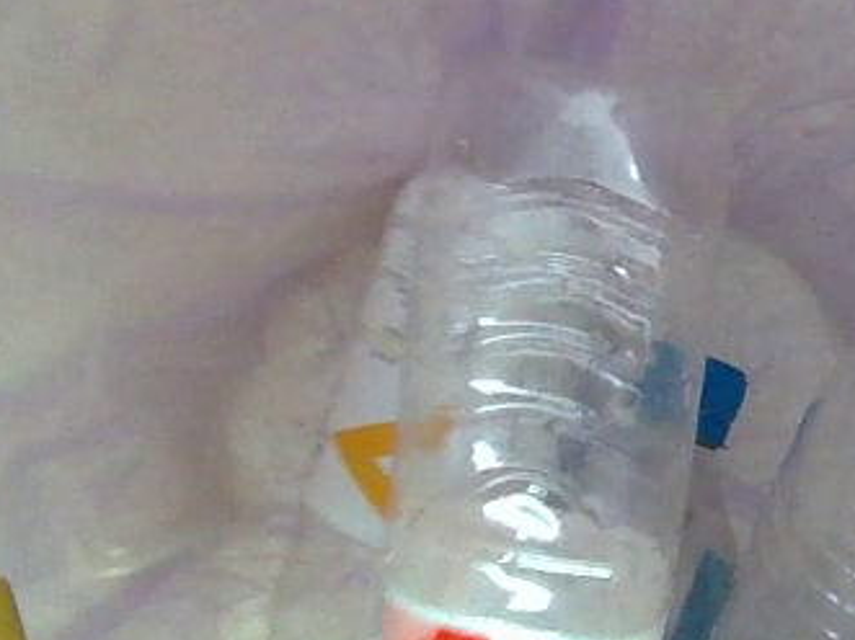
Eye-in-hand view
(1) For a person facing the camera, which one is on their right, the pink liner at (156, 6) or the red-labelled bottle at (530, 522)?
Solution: The pink liner
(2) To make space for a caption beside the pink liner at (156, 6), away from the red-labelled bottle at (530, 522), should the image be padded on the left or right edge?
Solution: Left
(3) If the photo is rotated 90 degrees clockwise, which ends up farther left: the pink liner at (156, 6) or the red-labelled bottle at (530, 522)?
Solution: The red-labelled bottle
